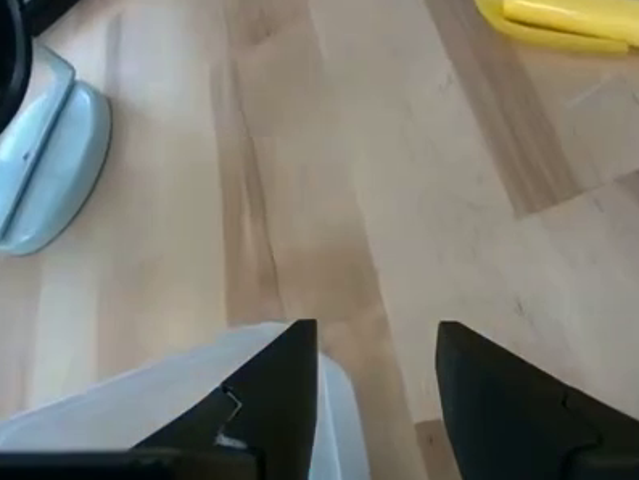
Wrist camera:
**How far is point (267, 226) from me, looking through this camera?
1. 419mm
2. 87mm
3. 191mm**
3.

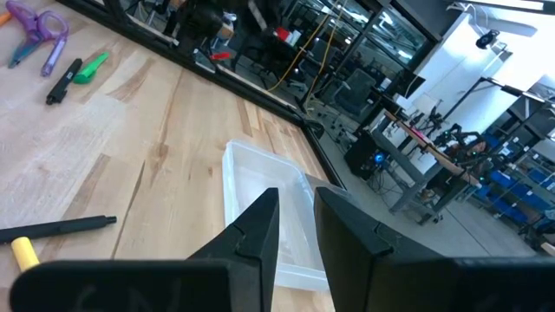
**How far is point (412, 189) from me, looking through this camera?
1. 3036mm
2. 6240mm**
1.

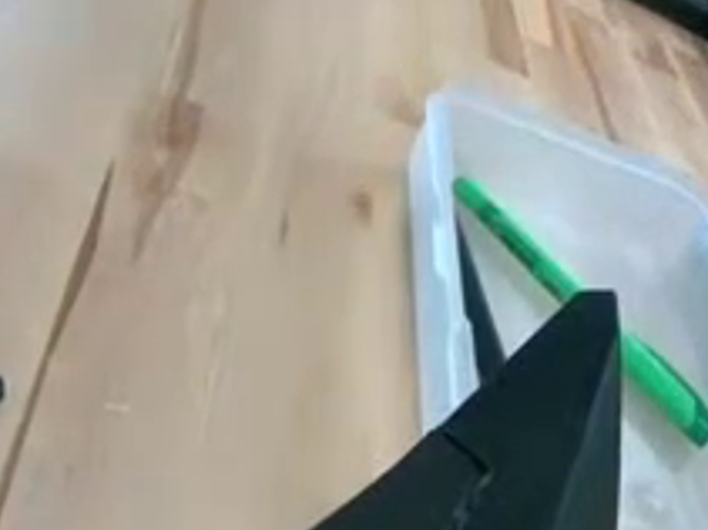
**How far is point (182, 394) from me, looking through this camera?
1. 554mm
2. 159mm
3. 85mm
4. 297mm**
4.

